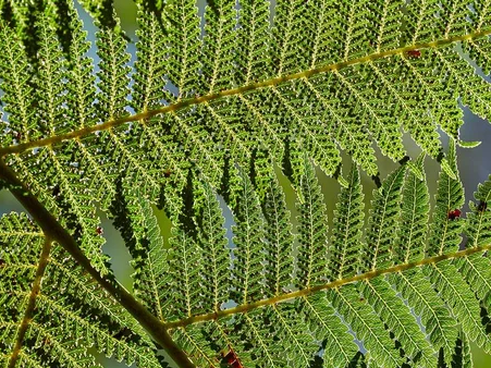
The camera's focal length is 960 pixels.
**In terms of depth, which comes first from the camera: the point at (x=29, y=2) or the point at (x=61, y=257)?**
The point at (x=29, y=2)

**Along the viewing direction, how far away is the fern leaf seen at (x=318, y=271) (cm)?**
Around 64.4 centimetres

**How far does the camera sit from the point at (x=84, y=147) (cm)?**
Around 60.2 centimetres

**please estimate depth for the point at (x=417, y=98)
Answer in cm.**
Around 61.1 centimetres

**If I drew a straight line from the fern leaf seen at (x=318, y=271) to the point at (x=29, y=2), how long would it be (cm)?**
Around 26.1 centimetres

